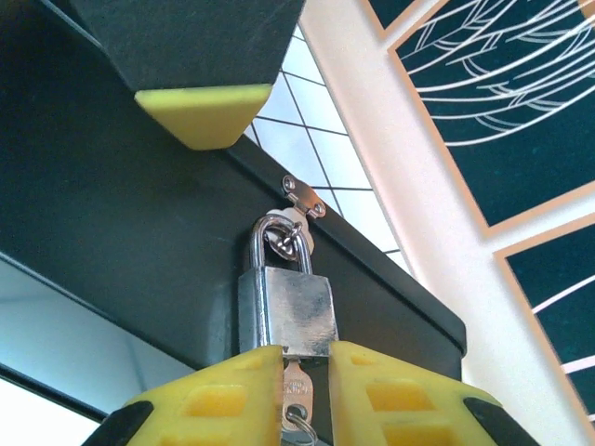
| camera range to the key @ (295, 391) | 10.1cm |
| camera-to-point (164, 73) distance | 8.8cm |
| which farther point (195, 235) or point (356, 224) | point (356, 224) |
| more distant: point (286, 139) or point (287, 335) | point (286, 139) |
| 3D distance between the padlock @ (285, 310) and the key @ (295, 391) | 2.2cm |
